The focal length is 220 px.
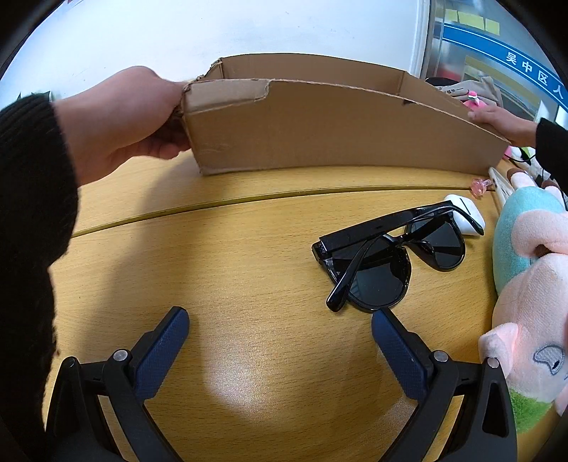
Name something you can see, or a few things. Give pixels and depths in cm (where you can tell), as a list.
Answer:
- shallow cardboard box (319, 131): 15.7 cm
- white earbud case (475, 211)

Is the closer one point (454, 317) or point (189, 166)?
point (454, 317)

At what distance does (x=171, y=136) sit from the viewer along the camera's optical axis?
14.4 centimetres

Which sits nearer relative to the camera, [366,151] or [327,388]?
[327,388]

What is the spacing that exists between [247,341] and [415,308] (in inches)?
4.22

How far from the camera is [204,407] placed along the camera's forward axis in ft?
0.29

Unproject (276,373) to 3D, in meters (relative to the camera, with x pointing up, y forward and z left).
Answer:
(-0.067, 0.100, 0.002)

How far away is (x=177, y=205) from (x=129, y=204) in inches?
2.53

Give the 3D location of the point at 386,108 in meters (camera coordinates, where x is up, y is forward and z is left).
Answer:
(0.110, 0.135, -0.086)

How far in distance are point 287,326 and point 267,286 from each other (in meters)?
0.03

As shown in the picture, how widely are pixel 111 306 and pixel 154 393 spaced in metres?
0.09

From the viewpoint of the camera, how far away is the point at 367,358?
10.3 cm

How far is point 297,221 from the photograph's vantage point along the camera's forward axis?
0.530ft

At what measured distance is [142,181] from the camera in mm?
202

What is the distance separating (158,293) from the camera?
127 millimetres

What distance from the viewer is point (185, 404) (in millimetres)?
87

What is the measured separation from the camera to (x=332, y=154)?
0.602 feet

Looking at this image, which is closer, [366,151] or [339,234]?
[339,234]
